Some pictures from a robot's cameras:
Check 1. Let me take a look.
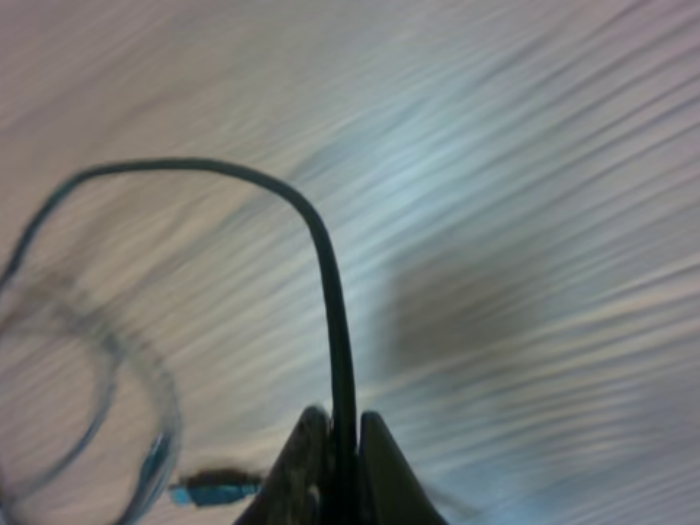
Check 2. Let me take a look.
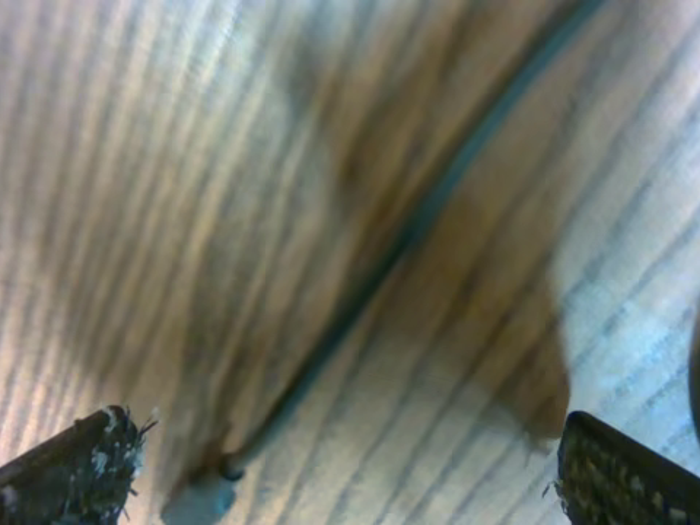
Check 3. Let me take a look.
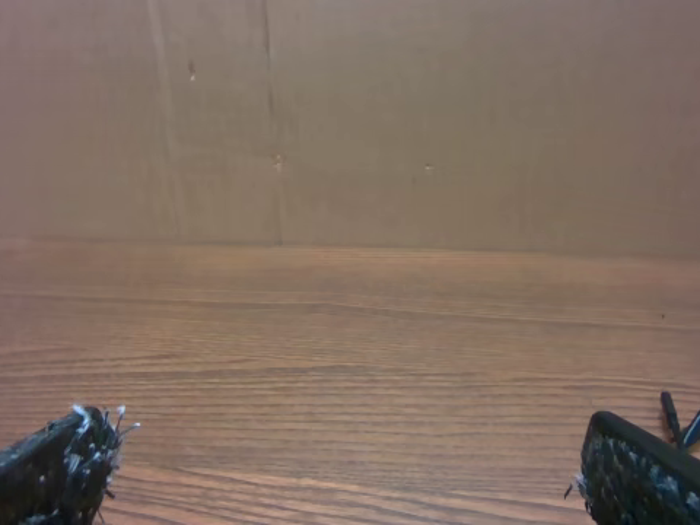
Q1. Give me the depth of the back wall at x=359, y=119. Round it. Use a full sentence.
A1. The depth of the back wall at x=359, y=119 is 57cm.

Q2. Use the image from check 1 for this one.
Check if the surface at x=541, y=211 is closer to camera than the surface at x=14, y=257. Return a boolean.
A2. True

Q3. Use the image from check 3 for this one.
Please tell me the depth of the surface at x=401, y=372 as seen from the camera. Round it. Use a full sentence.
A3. The camera is separated from the surface at x=401, y=372 by 40cm.

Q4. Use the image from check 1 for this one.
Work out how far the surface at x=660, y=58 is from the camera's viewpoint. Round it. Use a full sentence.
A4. The depth of the surface at x=660, y=58 is 20cm.

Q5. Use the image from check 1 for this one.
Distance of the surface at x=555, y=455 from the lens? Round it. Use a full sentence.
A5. The range from the camera to the surface at x=555, y=455 is 22cm.

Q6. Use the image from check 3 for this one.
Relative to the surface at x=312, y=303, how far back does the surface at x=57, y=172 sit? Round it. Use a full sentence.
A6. Relative to the camera, the surface at x=57, y=172 is deeper than the surface at x=312, y=303 by 15cm.

